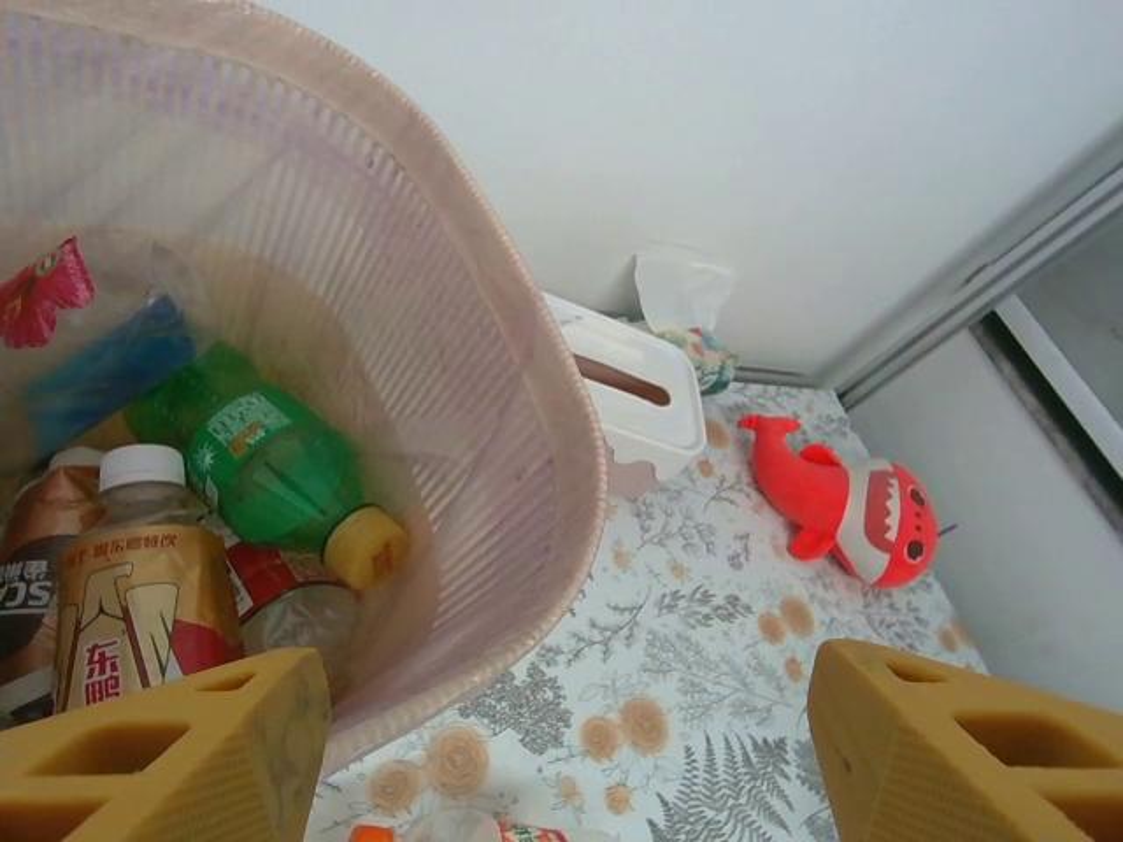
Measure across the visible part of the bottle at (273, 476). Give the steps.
Real span: about 5.7 cm
Endpoints: (227, 524), (325, 423)
Span in pixels = sqrt((325 - 227)^2 + (524 - 423)^2) = 141 px
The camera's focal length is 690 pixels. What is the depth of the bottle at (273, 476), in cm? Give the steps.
Distance = focal length * real span / span in pixels = 690 * 5.7 / 141 = 27.9 cm
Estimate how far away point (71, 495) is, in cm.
28.4
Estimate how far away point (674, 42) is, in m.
0.480
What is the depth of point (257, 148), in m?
0.265
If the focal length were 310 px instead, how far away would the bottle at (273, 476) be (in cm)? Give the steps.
Distance = focal length * real span / span in pixels = 310 * 5.7 / 141 = 12.5 cm
